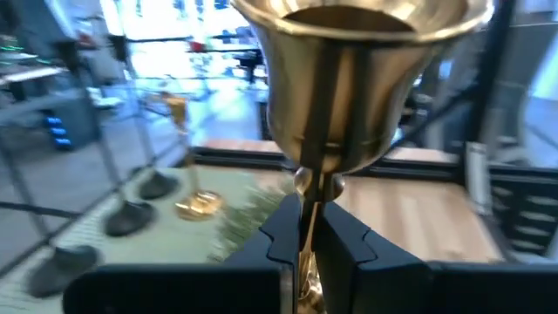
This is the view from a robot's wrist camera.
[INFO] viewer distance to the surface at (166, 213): 431 mm.
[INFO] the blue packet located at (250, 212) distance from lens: No blue packet in view.
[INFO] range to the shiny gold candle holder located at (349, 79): 56 mm.
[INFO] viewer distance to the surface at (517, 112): 1546 mm.
